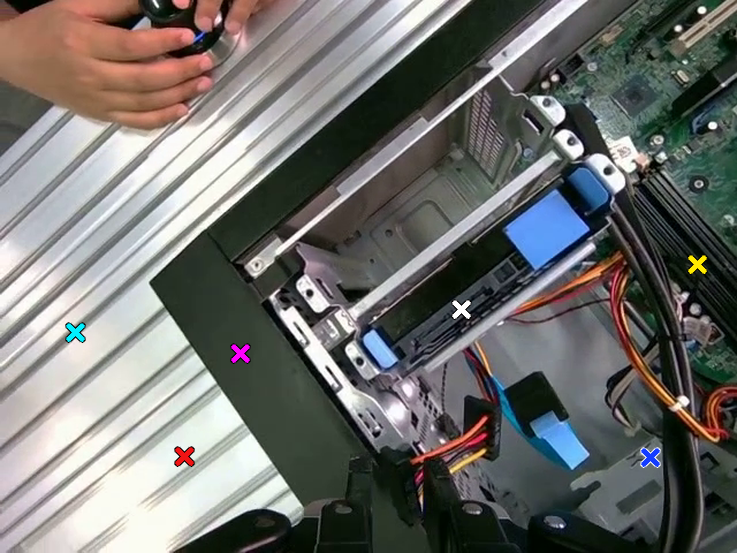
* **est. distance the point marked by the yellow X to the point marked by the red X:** 16 inches
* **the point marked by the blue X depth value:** 10 inches
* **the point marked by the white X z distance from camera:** 7 inches
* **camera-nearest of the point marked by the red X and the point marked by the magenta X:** the point marked by the magenta X
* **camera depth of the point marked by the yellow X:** 11 inches
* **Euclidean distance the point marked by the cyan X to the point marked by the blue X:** 18 inches
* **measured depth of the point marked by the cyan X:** 16 inches
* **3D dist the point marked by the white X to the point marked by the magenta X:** 4 inches
